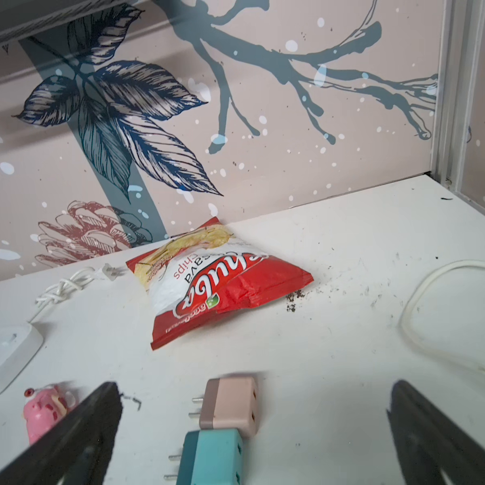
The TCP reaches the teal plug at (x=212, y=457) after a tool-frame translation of 1.2 inches left, 5.8 inches down and 2.1 inches forward.
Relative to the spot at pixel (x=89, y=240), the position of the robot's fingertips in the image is lower.
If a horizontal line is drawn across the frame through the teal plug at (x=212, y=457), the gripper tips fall above it.
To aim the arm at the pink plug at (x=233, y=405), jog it 0.7 inches left and 5.5 inches down.
